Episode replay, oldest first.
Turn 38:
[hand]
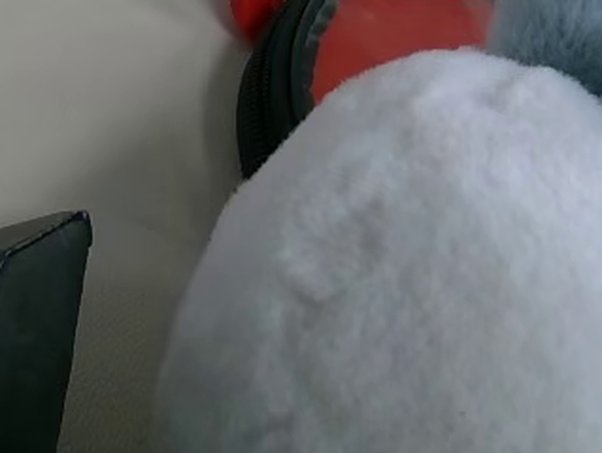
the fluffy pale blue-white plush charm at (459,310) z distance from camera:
2.6 in.
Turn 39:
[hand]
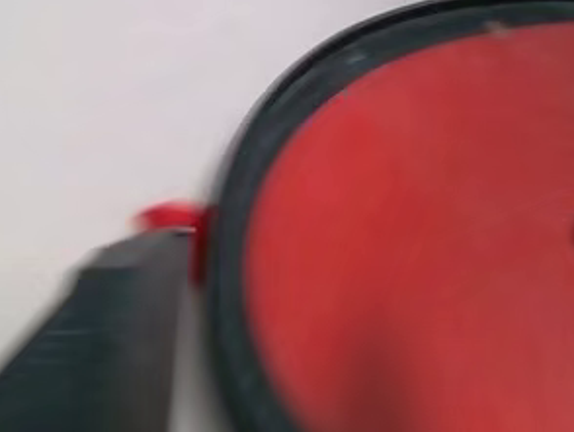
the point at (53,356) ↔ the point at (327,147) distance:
5.1 in.
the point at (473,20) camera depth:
8.4 in.
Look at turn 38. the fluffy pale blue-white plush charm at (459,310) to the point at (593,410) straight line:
0.5 in.
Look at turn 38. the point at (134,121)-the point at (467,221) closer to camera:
The point at (467,221).
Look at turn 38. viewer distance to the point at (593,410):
2.5 in.
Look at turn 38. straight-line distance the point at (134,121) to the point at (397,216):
3.4 in.
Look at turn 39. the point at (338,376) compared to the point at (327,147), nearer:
The point at (338,376).
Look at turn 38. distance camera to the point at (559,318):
2.6 in.
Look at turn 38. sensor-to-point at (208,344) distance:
2.8 in.
